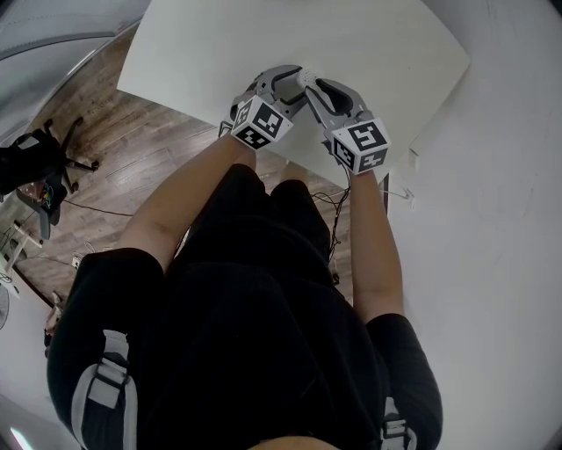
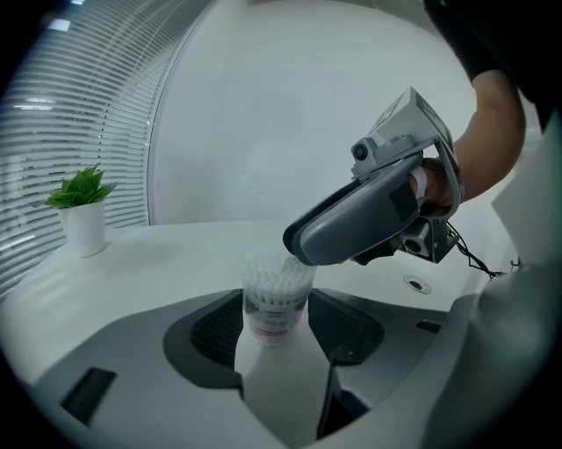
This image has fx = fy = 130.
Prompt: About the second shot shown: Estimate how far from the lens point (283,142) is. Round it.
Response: Point (283,142) sits about 55 centimetres away.

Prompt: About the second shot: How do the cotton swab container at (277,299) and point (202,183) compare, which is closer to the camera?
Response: The cotton swab container at (277,299), it seems.

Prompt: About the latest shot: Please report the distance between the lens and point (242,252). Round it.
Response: Depth: 28 centimetres.

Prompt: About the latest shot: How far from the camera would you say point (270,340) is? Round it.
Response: 9 centimetres.

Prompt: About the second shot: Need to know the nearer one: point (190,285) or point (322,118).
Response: Pretty sure it's point (190,285).

